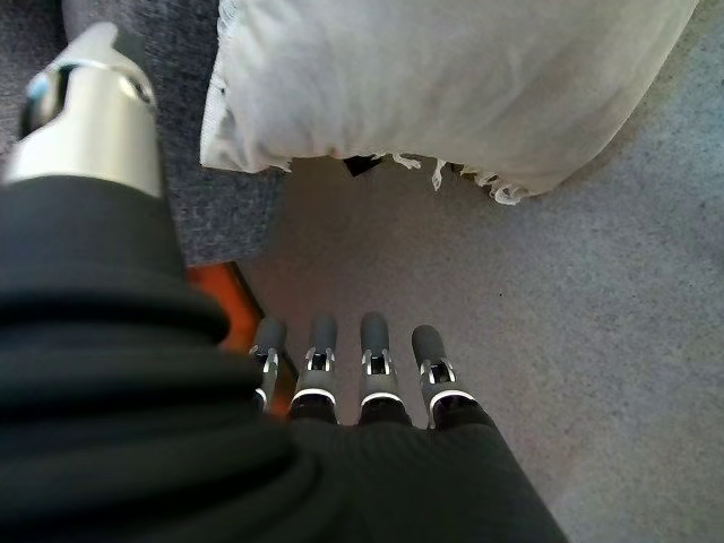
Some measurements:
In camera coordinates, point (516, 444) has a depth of 16.3 in.
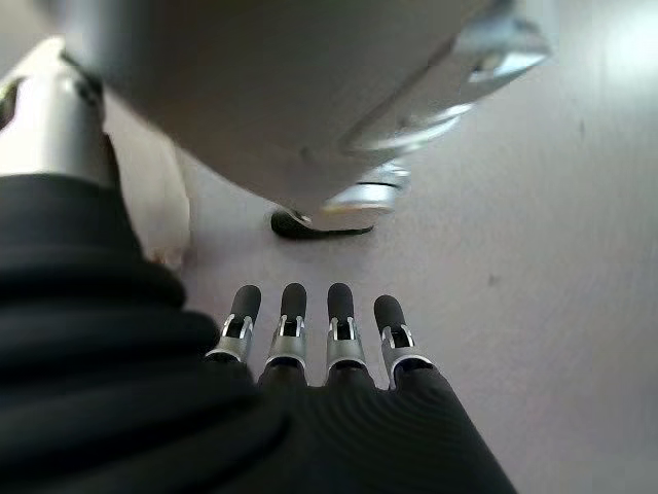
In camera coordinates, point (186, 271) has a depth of 21.6 in.
